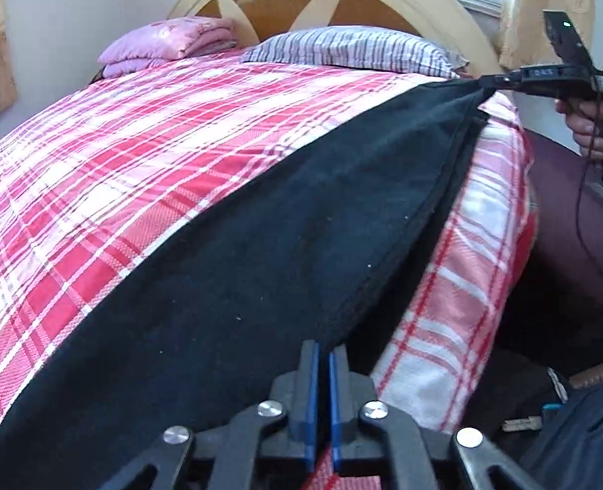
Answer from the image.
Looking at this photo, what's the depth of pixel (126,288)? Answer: about 15.8 cm
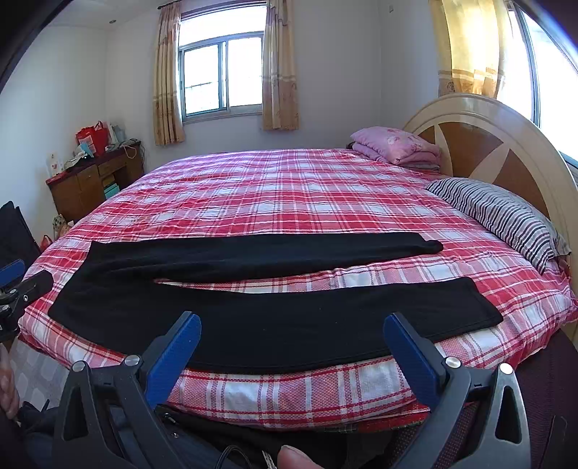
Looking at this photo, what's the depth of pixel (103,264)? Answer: about 34.9 cm
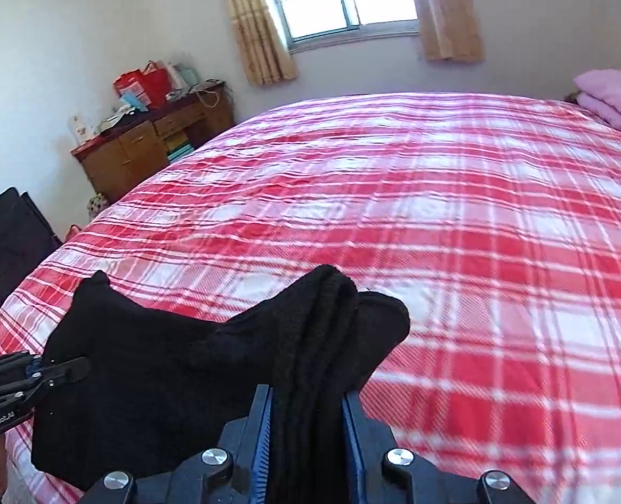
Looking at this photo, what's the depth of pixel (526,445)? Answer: about 14.6 cm
